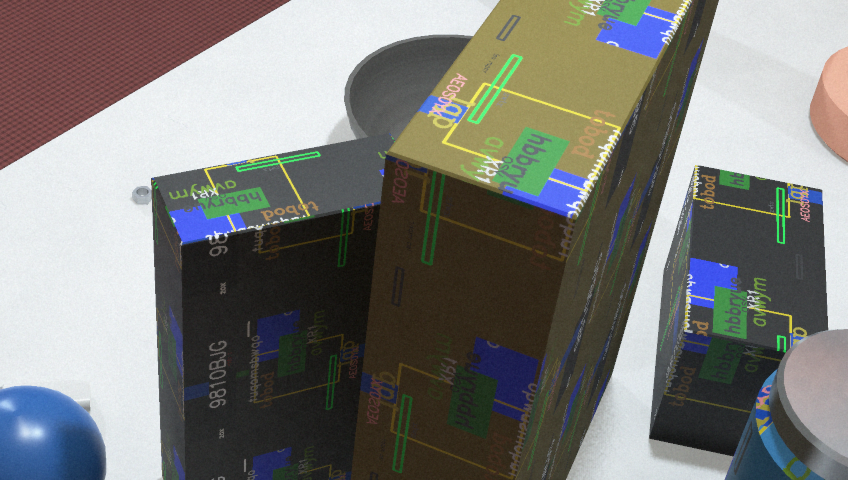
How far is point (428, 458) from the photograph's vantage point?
1.489 ft

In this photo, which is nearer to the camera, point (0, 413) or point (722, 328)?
point (0, 413)

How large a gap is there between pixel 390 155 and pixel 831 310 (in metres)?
0.439

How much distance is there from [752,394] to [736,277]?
0.055m

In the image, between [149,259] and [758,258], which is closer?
[758,258]

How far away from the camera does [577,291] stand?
43.0cm

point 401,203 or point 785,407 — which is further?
point 785,407

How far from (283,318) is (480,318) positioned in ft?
0.466

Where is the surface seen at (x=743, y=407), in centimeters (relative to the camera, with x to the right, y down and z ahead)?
(14.8, 7.7, 64.4)

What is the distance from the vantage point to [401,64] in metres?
0.819

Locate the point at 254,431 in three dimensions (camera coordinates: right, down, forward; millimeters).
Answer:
(-69, 78, 567)

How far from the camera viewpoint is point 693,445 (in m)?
0.667

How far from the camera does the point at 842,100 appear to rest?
84.1cm

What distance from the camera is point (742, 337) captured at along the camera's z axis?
620mm

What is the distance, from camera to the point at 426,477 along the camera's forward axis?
1.510ft

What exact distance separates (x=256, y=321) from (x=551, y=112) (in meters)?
0.171

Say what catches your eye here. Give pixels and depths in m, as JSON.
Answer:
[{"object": "nut", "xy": [142, 191], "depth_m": 0.762}]

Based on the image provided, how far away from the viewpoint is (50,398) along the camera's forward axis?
57.0 centimetres
